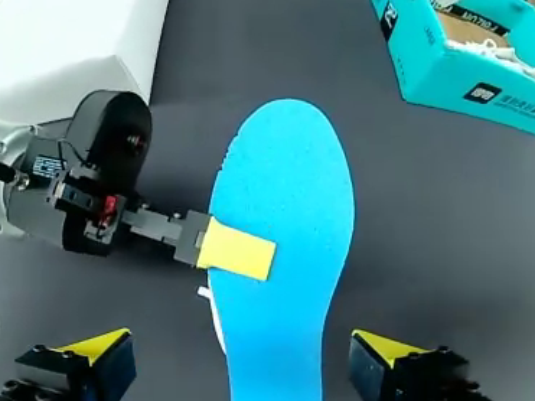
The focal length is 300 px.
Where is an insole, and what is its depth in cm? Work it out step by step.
Position in the image: (293, 245)
Endpoints: (208, 275), (334, 295)
Apparent size = sqrt((334 - 208)**2 + (295 - 275)**2) = 128 px
Physical size ~ 6.9 cm
Depth = focal length * physical size / apparent size = 300 * 6.9 / 128 = 16.2 cm
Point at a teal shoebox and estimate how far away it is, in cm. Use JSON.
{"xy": [467, 31], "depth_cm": 43.4}
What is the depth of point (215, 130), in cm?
42.0
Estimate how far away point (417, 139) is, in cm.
40.6
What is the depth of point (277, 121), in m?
0.165
